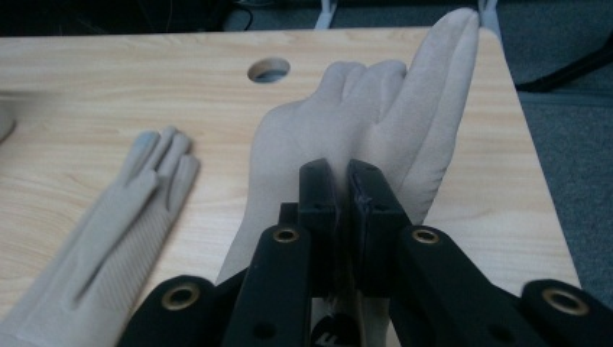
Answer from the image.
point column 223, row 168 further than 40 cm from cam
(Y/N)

N

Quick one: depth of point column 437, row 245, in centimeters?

Somewhere near 6.8 cm.

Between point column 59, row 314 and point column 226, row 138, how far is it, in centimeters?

My estimate is 18.3 cm.

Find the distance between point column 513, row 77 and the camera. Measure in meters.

Around 1.161 m.

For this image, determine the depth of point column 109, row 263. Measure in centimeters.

Roughly 22.9 cm from the viewpoint.

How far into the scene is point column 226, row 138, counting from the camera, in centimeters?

29.9 cm.

